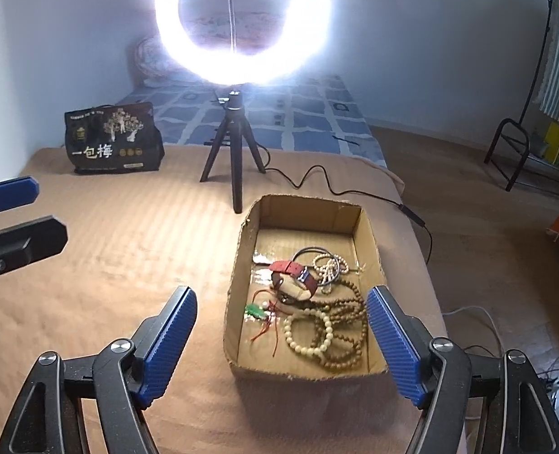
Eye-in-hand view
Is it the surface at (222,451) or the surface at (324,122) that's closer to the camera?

surface at (222,451)

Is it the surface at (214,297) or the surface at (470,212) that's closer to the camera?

surface at (214,297)

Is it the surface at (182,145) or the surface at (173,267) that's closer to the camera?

surface at (173,267)

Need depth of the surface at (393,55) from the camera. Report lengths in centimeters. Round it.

134

